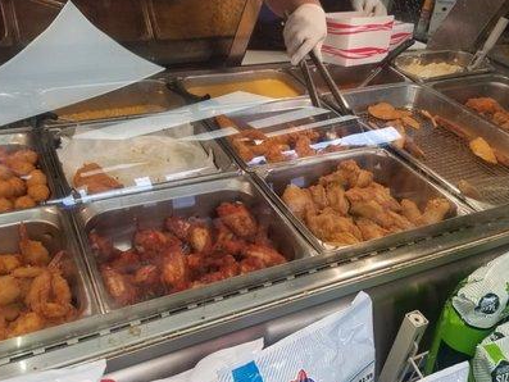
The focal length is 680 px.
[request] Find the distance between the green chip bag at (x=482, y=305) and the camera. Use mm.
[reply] 883 mm
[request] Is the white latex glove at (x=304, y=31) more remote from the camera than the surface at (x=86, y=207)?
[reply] yes
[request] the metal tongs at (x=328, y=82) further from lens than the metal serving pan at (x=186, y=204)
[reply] yes
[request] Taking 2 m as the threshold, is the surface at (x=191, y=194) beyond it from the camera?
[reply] no
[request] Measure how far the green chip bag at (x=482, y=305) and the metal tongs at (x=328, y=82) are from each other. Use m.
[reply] 0.535 m
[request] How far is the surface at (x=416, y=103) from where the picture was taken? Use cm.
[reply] 144.9 cm
